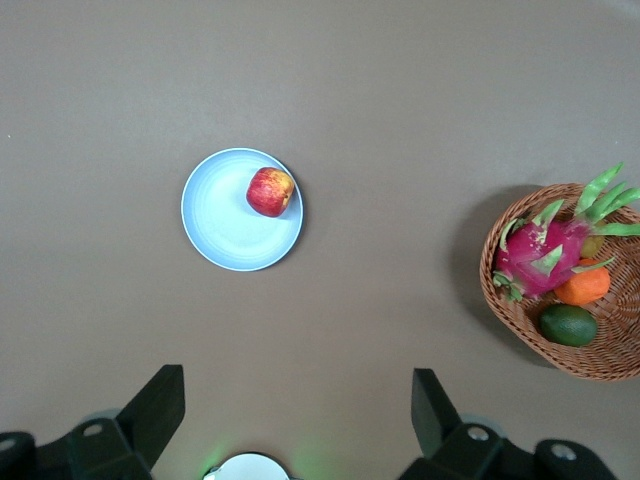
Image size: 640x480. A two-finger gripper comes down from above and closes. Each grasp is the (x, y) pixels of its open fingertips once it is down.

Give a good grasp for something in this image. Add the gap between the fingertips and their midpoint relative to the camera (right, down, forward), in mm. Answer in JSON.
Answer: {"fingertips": [[246, 181], [295, 203]], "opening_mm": 82, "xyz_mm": [-79, -80, 595]}

